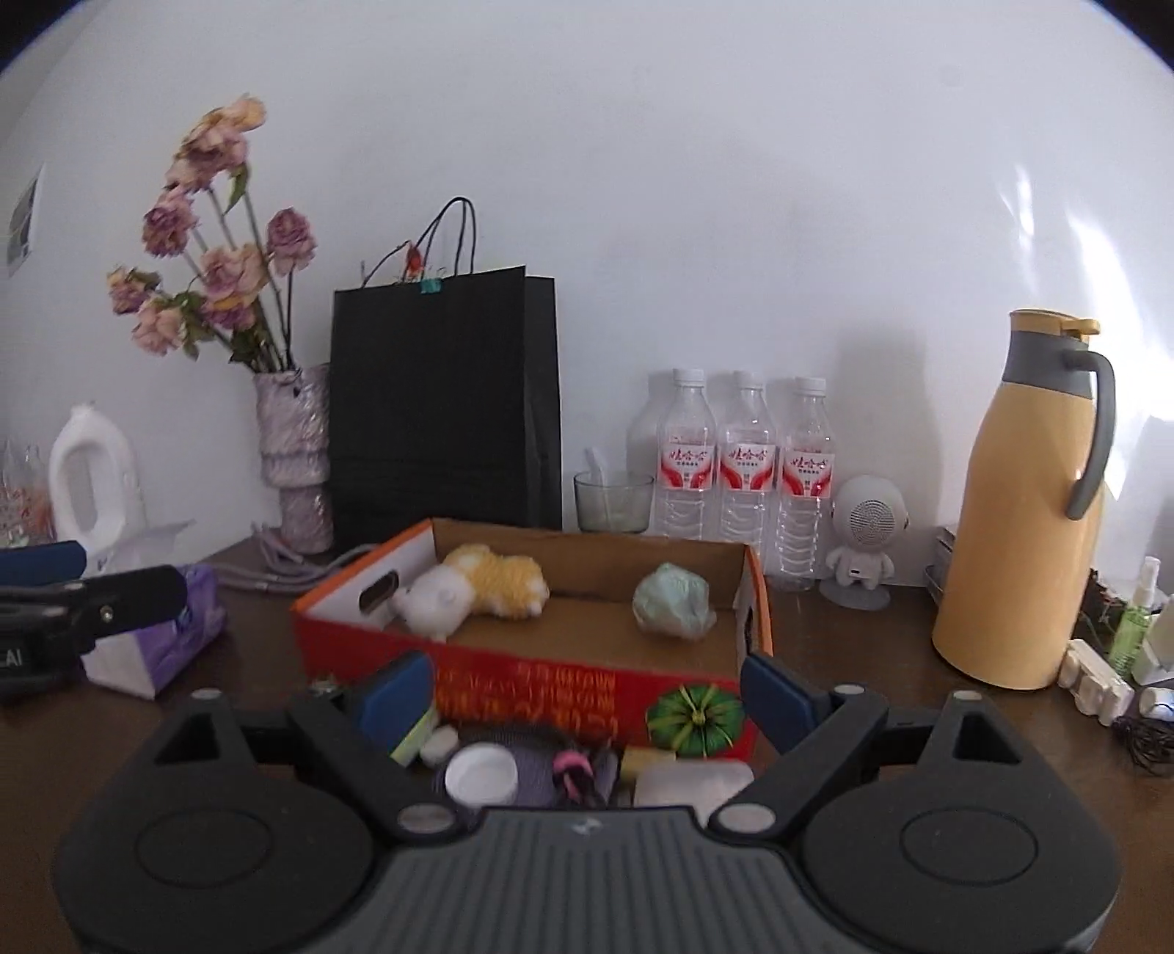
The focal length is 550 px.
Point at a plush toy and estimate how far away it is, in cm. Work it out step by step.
Location: (475, 581)
Edges: (395, 609), (540, 570)
Size in pixels = sqrt((540 - 395)^2 + (609 - 570)^2) = 150 px
Real size: about 13.5 cm
Distance from the camera = focal length * real size / size in pixels = 550 * 13.5 / 150 = 49.5 cm
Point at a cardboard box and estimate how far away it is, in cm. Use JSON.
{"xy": [580, 667], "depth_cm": 30.5}
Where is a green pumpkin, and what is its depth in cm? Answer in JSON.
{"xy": [690, 720], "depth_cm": 30.3}
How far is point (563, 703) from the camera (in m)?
0.32
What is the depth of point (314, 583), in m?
0.54
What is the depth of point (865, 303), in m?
0.50
